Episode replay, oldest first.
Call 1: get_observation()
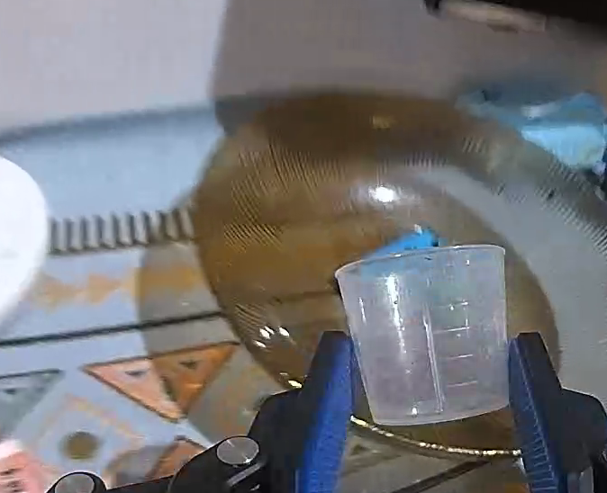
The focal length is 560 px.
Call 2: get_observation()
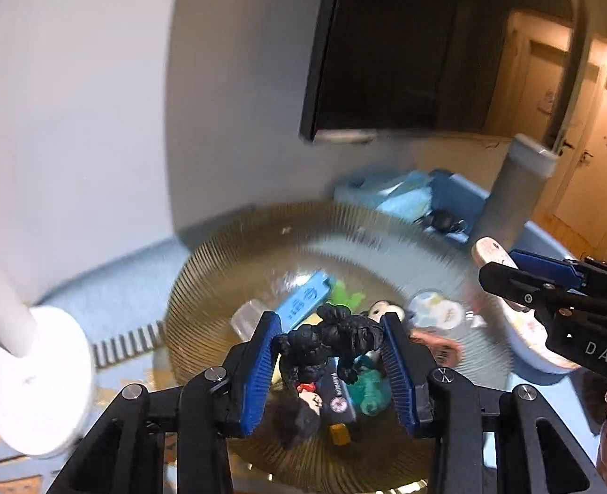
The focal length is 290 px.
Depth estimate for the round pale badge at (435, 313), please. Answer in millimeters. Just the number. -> 244
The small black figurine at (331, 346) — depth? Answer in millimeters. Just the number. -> 109
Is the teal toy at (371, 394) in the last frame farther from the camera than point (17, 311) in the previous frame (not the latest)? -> no
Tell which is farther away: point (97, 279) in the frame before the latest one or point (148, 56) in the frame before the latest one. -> point (148, 56) in the frame before the latest one
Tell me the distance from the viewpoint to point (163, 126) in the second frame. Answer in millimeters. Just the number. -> 227
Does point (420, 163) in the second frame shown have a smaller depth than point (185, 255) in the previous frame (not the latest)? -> no
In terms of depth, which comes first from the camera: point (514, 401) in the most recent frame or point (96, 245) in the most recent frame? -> point (514, 401) in the most recent frame
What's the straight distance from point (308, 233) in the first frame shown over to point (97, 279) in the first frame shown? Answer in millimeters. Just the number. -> 138
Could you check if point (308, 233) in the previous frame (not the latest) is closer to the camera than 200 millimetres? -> no
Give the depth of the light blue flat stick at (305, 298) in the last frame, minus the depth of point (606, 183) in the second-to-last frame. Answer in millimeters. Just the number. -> -229
